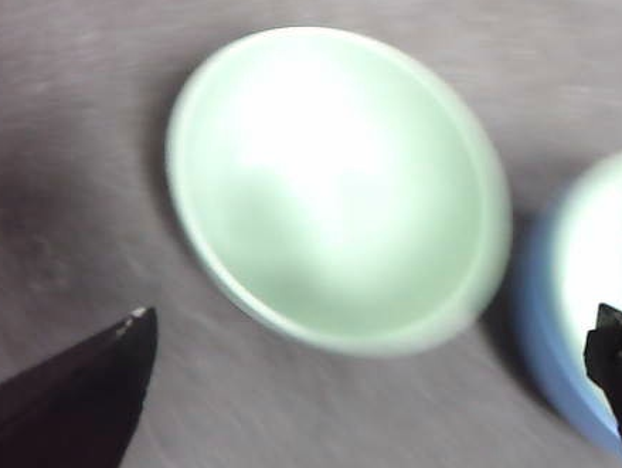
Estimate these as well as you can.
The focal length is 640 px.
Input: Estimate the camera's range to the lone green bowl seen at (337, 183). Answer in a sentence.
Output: In camera coordinates, the lone green bowl seen at (337, 183) has a depth of 310 mm.
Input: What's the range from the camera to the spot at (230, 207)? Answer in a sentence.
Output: From where the picture was taken, the spot at (230, 207) is about 283 mm away.
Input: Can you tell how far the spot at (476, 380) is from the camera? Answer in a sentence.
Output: The camera depth at the spot at (476, 380) is 305 mm.
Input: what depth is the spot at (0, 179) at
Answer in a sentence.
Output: The camera is separated from the spot at (0, 179) by 271 mm.
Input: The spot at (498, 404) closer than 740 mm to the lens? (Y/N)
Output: Y.
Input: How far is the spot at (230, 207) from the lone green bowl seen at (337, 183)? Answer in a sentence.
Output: The straight-line distance between the spot at (230, 207) and the lone green bowl seen at (337, 183) is 56 mm.
